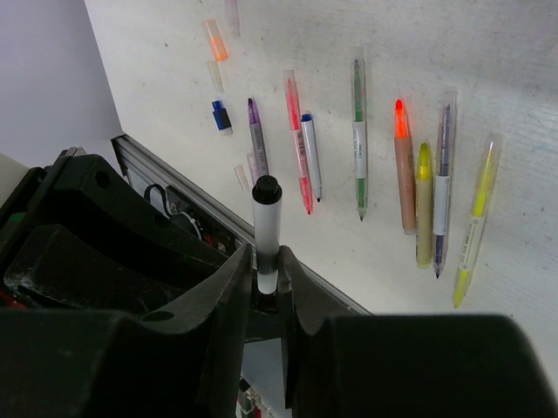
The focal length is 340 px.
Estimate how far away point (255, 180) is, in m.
0.41
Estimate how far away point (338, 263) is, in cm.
37.5
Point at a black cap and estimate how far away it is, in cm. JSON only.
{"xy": [266, 192], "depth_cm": 11.0}
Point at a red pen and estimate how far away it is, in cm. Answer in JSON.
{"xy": [291, 93], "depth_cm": 30.5}
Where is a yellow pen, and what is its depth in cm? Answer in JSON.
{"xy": [489, 165], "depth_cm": 21.0}
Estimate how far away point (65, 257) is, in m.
0.12
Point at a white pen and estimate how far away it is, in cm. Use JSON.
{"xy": [307, 122], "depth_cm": 30.6}
